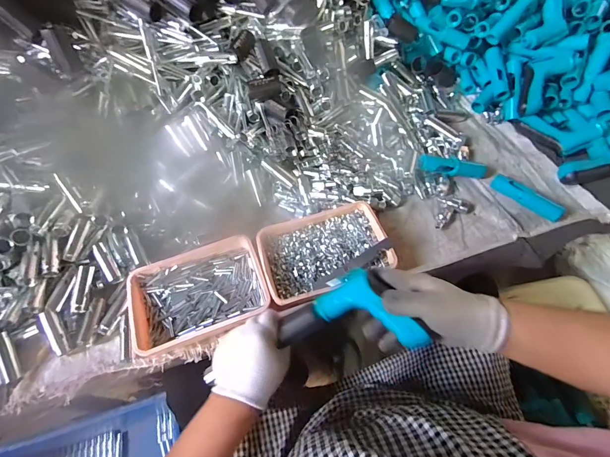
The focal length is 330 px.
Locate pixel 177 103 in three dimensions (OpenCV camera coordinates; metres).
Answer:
(-0.235, -0.230, 0.607)

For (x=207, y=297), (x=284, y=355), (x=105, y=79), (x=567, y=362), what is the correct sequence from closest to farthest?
1. (x=567, y=362)
2. (x=284, y=355)
3. (x=207, y=297)
4. (x=105, y=79)

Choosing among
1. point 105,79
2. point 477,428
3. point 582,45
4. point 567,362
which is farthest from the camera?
point 582,45

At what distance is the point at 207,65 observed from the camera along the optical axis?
62.9cm

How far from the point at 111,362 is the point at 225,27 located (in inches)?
24.66

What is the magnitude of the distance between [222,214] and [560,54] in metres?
0.751

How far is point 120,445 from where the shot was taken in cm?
69.5

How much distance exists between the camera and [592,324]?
1.101 feet

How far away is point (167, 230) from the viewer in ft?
1.883

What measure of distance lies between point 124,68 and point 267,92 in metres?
0.256

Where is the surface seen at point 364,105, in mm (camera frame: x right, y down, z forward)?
(119, -246, 661)

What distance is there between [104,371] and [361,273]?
1.297 feet

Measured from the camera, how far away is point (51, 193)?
532 millimetres

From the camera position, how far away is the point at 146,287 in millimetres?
521

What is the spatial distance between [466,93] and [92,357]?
0.894m

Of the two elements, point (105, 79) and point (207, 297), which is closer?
point (207, 297)

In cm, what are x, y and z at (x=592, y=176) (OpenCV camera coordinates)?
(51.8, -9.4, 59.4)

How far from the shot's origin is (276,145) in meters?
0.615

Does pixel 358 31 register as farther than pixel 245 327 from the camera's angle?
Yes

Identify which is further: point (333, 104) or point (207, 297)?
point (333, 104)

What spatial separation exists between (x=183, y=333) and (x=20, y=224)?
0.962 feet

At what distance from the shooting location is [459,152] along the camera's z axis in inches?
25.94

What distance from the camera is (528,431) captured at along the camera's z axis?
29.0 cm
